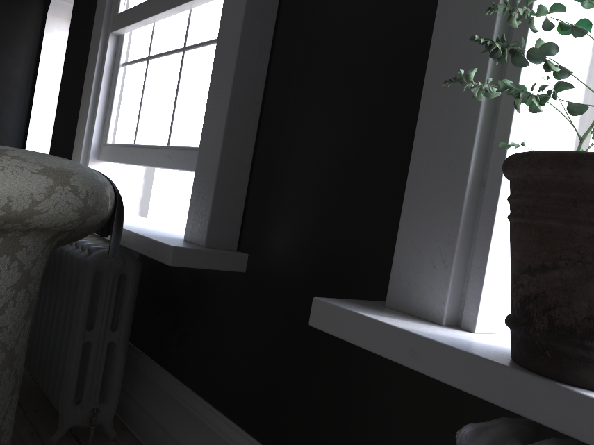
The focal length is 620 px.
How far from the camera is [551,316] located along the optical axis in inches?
36.6

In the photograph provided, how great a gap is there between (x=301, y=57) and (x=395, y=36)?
0.45m

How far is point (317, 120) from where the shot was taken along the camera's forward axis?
78.1 inches

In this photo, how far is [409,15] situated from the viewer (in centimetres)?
170

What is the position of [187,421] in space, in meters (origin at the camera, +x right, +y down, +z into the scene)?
(-0.42, 0.77, 2.38)

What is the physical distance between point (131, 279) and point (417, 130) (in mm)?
1570

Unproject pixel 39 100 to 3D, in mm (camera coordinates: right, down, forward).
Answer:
(-2226, -1060, 5376)

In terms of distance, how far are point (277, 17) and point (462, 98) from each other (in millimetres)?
1135

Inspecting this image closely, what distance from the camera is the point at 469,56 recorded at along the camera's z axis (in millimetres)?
1326

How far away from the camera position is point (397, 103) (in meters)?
1.69

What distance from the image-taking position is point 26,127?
543 cm

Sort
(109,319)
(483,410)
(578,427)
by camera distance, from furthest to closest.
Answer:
(109,319) > (483,410) > (578,427)

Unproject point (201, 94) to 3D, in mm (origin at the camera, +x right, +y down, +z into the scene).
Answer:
(-403, -543, 2621)

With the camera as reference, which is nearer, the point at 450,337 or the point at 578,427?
the point at 578,427

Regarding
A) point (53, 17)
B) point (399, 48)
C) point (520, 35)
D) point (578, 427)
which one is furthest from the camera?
point (53, 17)

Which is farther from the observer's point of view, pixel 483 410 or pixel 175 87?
pixel 175 87

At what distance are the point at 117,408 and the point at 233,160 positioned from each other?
1.43 m

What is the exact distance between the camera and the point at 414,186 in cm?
141

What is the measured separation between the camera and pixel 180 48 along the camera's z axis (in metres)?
2.86

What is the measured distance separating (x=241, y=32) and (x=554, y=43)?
1.42 metres

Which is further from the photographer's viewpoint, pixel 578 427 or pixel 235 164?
pixel 235 164

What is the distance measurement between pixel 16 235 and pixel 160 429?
1199mm

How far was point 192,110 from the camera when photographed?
268 cm
